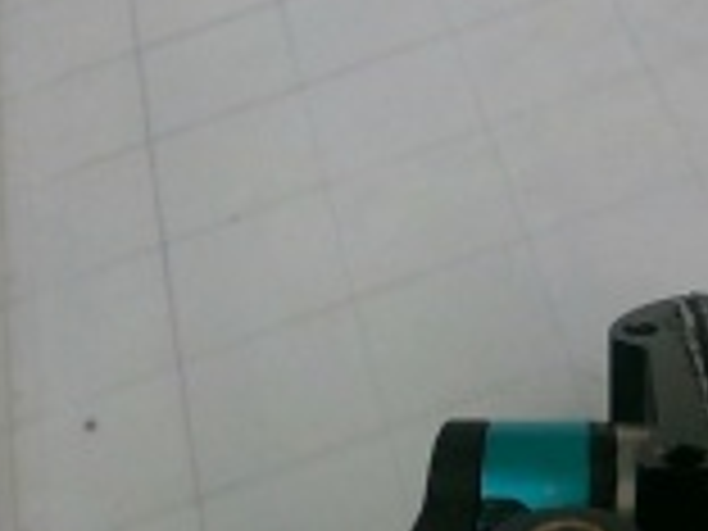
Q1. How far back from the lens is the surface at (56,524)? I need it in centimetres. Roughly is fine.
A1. Maybe 13 centimetres.

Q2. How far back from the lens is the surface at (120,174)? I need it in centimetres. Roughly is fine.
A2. Maybe 16 centimetres.

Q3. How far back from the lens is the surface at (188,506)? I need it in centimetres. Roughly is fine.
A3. Maybe 12 centimetres.

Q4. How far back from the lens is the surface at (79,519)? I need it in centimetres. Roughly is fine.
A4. Maybe 13 centimetres.

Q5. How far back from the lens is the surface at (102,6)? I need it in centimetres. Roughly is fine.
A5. Maybe 18 centimetres.

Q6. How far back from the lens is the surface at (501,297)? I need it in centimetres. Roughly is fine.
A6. Maybe 12 centimetres.

